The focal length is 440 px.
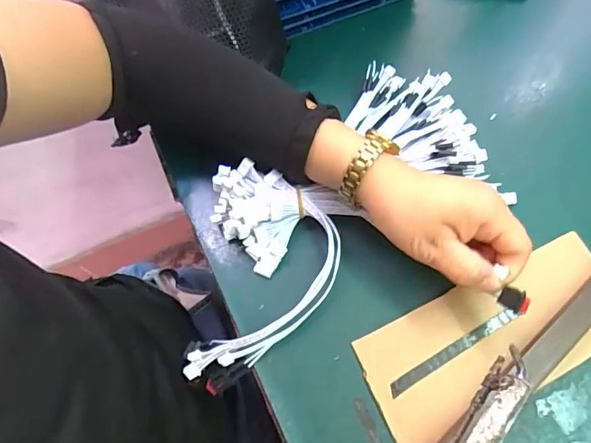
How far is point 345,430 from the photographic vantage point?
0.30 m

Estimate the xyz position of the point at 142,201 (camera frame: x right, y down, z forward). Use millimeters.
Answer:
(-325, -44, 996)

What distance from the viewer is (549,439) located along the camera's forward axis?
282 millimetres

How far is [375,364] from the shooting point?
1.015ft

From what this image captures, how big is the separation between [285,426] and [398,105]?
274 millimetres

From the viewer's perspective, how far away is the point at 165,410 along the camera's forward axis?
351 mm

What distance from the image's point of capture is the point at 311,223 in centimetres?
36.4

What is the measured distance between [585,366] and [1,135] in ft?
1.37

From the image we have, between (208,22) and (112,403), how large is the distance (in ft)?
0.95

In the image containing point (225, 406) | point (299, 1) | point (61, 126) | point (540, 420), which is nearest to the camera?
point (540, 420)

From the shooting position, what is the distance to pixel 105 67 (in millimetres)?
308

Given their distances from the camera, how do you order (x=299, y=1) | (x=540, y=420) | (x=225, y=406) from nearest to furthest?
(x=540, y=420) < (x=225, y=406) < (x=299, y=1)

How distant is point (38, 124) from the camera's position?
1.004 feet

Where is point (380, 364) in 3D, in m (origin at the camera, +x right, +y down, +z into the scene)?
(0.060, 0.100, 0.309)

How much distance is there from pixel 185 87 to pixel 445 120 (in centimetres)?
21.0

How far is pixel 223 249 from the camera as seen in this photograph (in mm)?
360

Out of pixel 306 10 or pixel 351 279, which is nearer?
pixel 351 279

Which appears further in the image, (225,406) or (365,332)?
(225,406)

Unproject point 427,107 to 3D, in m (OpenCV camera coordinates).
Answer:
(0.115, -0.099, 0.373)

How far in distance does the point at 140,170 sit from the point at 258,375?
697 millimetres

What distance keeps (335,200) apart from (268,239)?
2.37 inches

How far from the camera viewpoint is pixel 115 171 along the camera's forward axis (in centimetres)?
92.5

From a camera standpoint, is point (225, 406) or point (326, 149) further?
point (225, 406)
